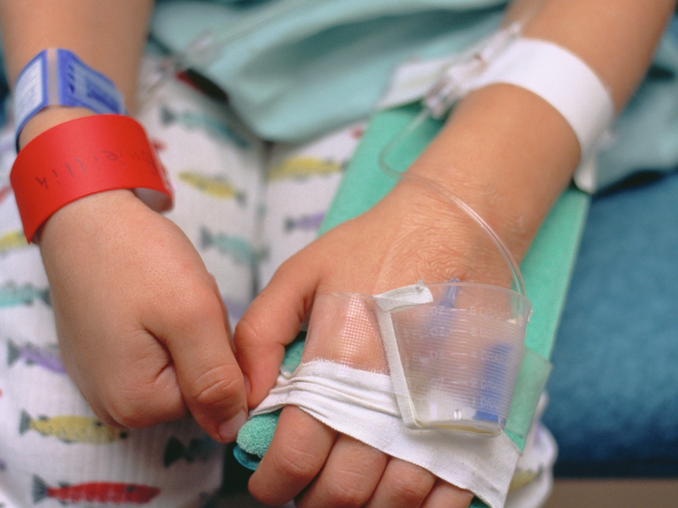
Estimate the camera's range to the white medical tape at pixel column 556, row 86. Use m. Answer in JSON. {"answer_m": 0.28}
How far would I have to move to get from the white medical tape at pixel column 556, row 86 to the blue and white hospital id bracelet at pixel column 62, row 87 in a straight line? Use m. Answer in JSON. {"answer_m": 0.20}
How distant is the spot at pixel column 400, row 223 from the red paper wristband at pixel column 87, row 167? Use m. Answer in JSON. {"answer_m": 0.12}
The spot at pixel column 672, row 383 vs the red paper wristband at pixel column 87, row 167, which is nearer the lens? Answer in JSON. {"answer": "red paper wristband at pixel column 87, row 167"}
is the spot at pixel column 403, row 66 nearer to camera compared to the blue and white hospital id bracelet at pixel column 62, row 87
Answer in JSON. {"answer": false}
